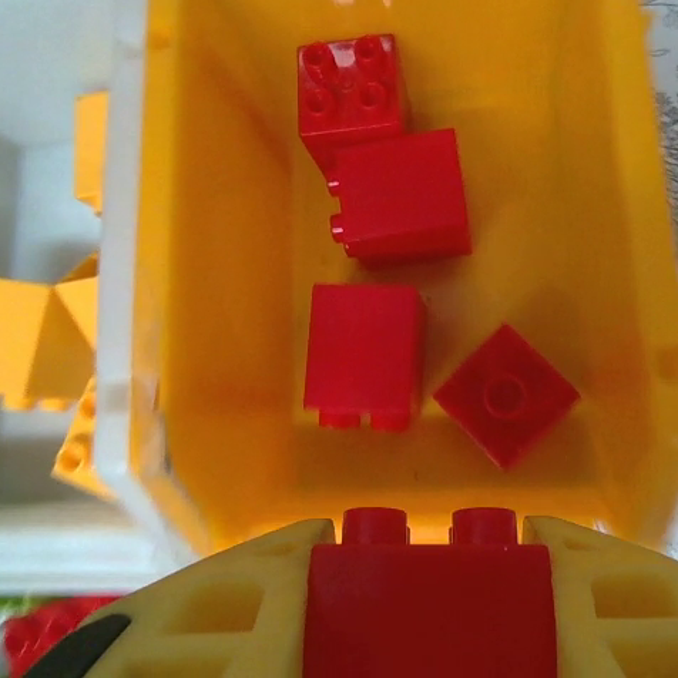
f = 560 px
Q: Which way should the white bin near (123, 252) slide to reach the nearer side edge of the photo, left or right?
A: left
Q: A card covers exactly one half of the image, left or right. Which half must it be if the part of the white bin near (123, 252) is hidden?
A: left
